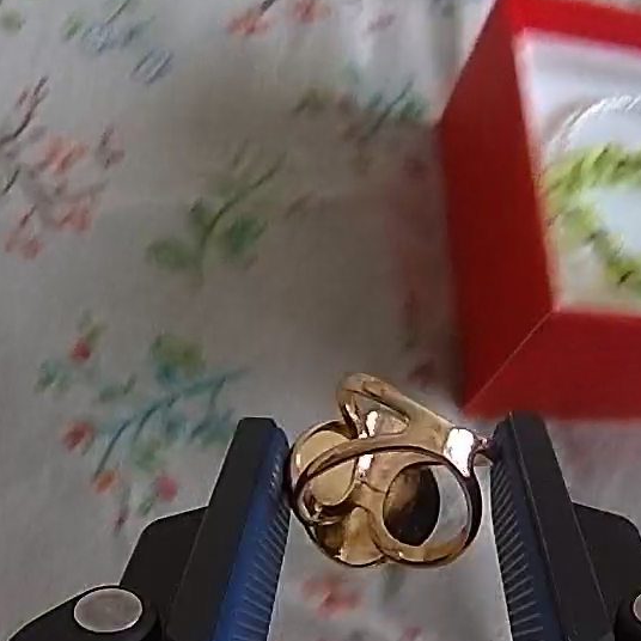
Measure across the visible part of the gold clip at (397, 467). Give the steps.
Real size ≈ 2.4 cm
Edge pixels: (343, 563), (430, 410)
Size in pixels = √((430 - 343)² + (563 - 410)²) = 176 px
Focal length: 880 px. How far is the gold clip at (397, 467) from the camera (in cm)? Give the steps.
Depth = focal length × real size / size in pixels = 880 × 2.4 / 176 = 12.0 cm
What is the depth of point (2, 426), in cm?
17.8
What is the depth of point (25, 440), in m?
0.178
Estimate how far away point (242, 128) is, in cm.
23.3
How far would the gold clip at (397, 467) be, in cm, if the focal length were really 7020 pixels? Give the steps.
Depth = focal length × real size / size in pixels = 7020 × 2.4 / 176 = 95.7 cm
